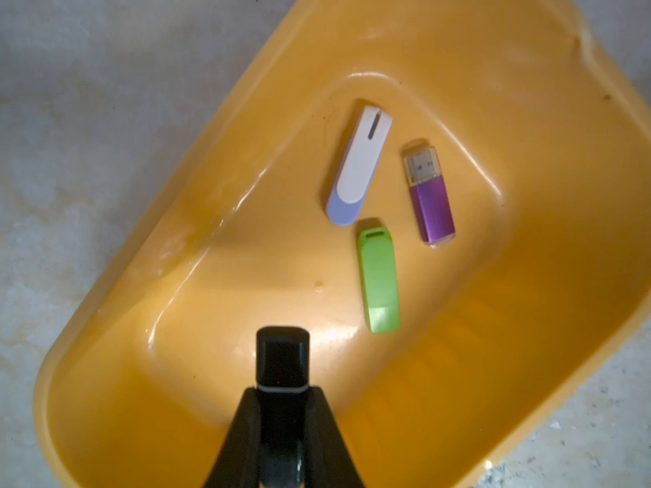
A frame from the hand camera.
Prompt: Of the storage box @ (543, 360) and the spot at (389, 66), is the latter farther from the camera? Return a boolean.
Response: True

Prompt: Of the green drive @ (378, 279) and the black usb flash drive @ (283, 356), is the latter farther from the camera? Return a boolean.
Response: False

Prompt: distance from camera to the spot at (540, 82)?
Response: Approximately 10.6 cm

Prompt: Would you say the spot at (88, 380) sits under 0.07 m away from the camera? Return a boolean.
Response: False

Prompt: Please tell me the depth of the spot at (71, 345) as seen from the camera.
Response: Approximately 9.0 cm

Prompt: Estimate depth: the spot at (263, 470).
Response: Approximately 6.0 cm

